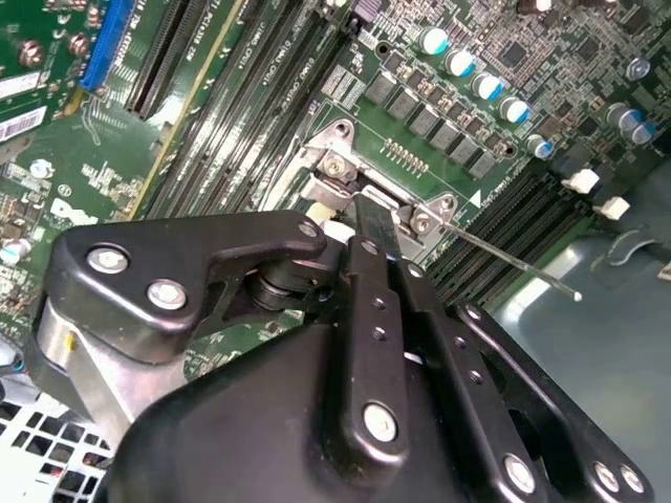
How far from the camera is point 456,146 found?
162 mm

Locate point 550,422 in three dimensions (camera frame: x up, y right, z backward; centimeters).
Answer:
(-3.9, 4.9, -9.3)

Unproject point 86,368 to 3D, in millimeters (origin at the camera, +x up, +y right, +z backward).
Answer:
(-20, -41, -68)

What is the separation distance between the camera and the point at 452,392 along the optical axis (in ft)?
0.261

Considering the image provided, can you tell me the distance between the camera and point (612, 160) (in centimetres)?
17.2

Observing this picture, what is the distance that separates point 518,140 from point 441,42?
0.053m

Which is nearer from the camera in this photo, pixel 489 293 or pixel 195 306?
pixel 195 306

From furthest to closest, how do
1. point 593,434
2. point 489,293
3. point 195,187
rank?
point 489,293 > point 195,187 > point 593,434

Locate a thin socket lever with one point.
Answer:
[526,267]

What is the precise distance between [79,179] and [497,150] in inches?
6.83

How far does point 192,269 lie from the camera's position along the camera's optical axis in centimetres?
7.8

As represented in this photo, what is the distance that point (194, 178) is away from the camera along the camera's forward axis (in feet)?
0.556

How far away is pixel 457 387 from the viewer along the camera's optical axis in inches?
3.11

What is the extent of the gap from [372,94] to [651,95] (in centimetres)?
10.9

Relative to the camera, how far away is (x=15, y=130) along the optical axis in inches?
4.76

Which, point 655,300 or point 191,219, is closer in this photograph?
point 191,219

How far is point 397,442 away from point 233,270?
0.168 ft

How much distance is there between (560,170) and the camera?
0.154 m
